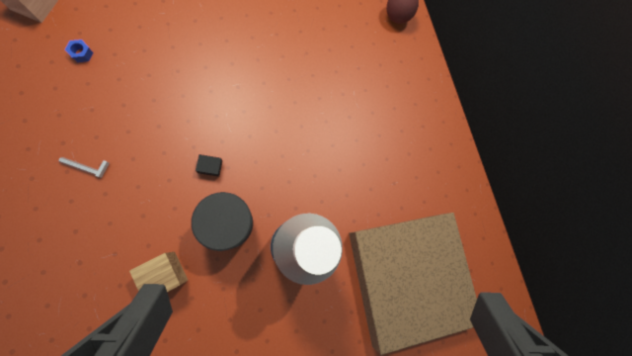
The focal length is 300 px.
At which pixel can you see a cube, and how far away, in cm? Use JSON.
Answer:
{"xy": [160, 272], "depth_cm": 26.8}

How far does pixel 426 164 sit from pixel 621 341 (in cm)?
42.5

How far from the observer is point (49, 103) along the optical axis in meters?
0.309

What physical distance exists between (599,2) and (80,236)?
66.2cm

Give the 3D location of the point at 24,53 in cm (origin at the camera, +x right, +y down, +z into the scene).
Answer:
(-30.4, -12.9, 31.4)

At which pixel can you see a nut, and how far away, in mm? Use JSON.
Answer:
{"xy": [77, 46], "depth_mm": 321}

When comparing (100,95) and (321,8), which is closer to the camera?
(100,95)

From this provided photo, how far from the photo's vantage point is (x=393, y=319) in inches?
11.84

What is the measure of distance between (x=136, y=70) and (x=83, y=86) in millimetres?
55

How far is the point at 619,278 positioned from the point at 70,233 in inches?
27.45

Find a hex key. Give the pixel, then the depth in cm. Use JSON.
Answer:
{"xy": [85, 167], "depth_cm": 29.8}

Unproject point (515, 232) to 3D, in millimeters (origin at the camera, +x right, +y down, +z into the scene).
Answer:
(395, 108, 595)

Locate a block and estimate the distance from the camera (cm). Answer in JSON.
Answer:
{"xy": [208, 165], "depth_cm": 31.2}

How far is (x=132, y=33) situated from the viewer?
1.111ft

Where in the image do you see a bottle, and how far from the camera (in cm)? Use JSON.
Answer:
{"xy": [307, 248], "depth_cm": 19.2}

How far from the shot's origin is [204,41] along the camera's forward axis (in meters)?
0.352

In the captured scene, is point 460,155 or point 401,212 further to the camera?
point 460,155

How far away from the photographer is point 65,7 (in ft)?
1.087

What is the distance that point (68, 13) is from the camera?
33.1cm

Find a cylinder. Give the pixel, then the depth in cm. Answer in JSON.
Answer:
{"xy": [221, 222], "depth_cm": 26.4}

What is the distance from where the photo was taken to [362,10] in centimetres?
39.9

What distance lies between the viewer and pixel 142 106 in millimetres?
325

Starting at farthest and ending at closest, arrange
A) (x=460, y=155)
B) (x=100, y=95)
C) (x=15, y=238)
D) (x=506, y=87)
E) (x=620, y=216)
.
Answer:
(x=506, y=87), (x=620, y=216), (x=460, y=155), (x=100, y=95), (x=15, y=238)
